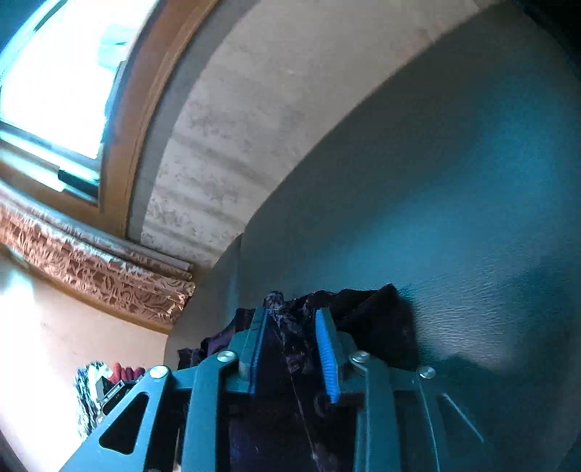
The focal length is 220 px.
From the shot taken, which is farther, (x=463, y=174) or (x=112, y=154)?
(x=112, y=154)

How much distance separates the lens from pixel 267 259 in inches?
12.95

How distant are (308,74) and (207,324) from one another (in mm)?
554

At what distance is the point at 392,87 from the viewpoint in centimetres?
22.5

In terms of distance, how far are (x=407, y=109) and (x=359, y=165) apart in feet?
0.322

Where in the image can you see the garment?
(367, 312)

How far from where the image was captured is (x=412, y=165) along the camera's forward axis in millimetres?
174

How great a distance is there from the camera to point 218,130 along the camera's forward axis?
15.86 inches

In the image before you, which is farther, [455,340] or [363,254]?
[363,254]

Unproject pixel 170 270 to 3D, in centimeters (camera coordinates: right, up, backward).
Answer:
(-41.6, -6.3, -67.7)

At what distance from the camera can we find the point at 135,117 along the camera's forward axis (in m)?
0.342

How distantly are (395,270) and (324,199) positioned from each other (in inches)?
5.38

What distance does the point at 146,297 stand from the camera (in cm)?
70.6

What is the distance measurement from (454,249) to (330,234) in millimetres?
133

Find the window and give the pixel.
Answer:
(55, 73)

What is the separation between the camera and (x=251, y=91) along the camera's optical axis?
33.5cm

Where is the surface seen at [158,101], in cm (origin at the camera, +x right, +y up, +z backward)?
(-28.0, 31.9, -32.2)

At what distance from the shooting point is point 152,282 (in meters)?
0.642

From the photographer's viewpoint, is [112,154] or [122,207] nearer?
[112,154]
